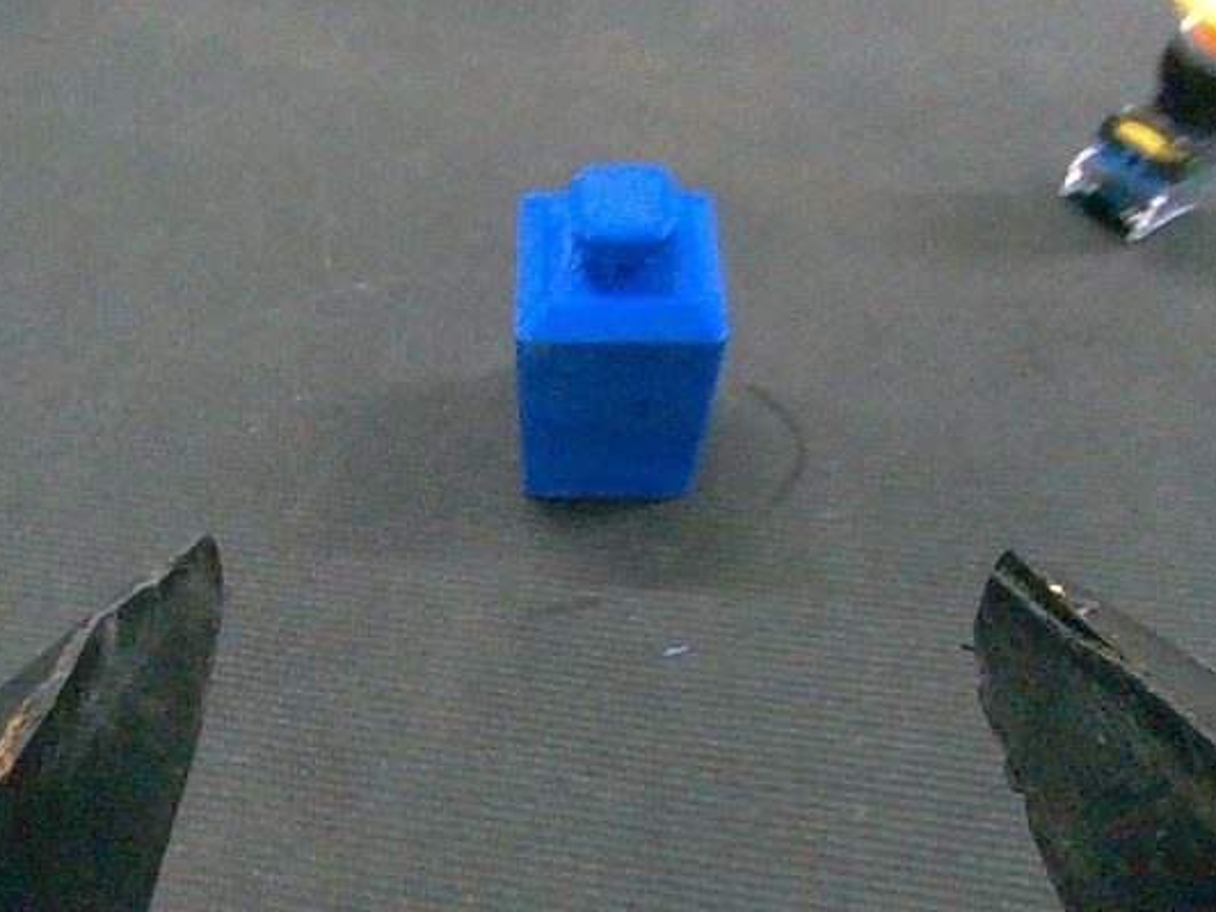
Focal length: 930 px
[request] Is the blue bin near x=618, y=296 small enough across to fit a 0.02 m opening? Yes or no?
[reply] no
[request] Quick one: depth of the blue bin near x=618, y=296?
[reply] Estimated at 19.9 cm.
